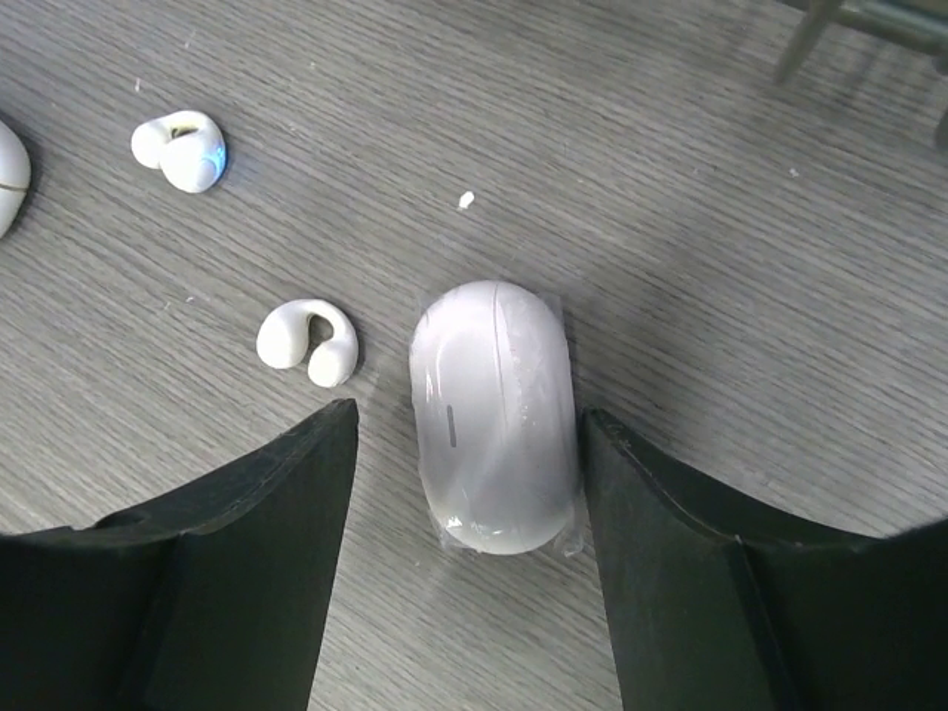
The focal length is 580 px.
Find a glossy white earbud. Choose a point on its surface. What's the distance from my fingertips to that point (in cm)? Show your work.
Where the fingertips would meet: pixel (465, 425), depth ≈ 14.9 cm
Glossy white earbud: pixel (282, 339), depth ≈ 15.8 cm
Ahead = object depth - fingertip depth = 15.8 - 14.9 = 0.9 cm
Right of the fingertips ≈ -5.0 cm
Down from the fingertips ≈ -2.2 cm
Straight-line distance = sqrt(ahead^2 + right^2 + down^2) = sqrt(0.9^2 + (-5.0)^2 + (-2.2)^2) = 5.5 cm
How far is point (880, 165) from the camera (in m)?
0.13
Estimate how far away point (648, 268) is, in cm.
14.7
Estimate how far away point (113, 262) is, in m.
0.18
